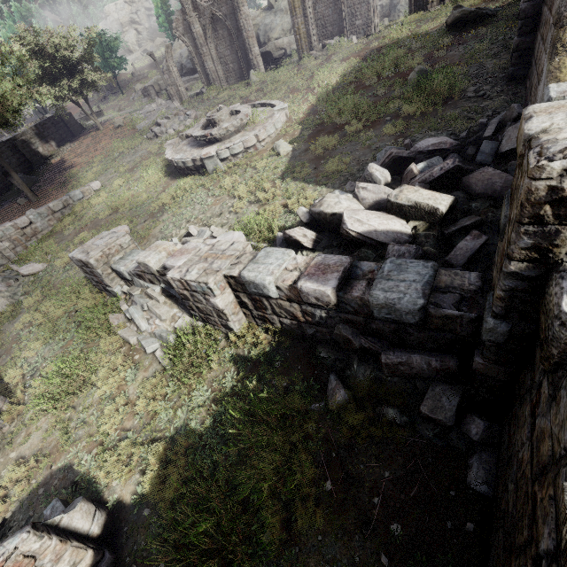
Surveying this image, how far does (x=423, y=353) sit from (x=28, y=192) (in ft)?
82.5

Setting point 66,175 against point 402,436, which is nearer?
point 402,436

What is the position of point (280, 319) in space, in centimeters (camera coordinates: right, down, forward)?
(-6, 67, 529)

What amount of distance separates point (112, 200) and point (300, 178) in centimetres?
980

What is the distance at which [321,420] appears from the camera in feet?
14.4

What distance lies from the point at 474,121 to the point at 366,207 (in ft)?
14.0

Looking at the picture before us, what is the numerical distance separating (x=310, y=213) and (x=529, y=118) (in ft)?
14.6

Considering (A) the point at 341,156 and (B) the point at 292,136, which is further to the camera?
(B) the point at 292,136

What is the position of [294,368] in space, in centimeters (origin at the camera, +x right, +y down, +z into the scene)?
(20, 153, 508)

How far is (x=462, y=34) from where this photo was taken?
11.6 meters

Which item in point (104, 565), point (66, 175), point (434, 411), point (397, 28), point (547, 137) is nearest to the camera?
point (547, 137)

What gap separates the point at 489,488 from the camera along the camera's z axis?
3.21 metres

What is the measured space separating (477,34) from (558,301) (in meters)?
14.6

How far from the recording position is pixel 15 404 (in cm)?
682

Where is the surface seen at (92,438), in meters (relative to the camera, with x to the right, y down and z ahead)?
(-3.77, 3.07, 5.61)

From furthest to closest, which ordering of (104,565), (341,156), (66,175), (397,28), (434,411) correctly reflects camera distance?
(66,175) → (397,28) → (341,156) → (104,565) → (434,411)

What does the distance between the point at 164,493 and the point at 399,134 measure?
10.3 meters

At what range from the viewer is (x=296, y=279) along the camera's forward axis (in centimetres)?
447

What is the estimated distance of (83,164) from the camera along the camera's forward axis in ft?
69.8

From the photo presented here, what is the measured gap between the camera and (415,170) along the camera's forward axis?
5.70 metres

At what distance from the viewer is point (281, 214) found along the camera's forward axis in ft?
27.0

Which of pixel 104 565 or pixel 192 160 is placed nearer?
pixel 104 565

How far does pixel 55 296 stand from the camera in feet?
33.7
